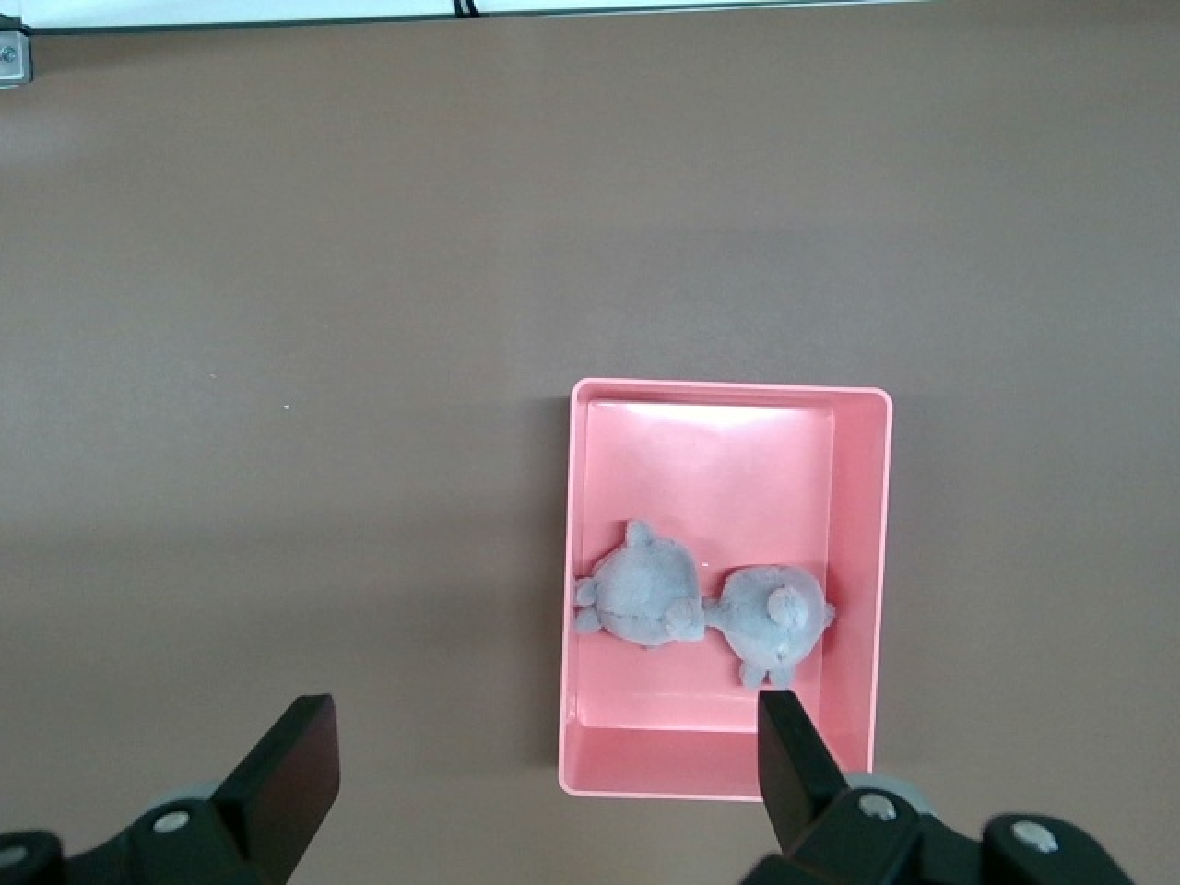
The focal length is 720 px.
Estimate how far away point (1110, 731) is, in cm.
63.8
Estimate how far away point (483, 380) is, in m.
0.631
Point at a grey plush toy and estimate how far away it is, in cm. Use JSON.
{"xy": [640, 598], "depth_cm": 57.3}
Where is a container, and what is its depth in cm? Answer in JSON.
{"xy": [760, 474], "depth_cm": 63.3}
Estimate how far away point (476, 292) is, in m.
0.628
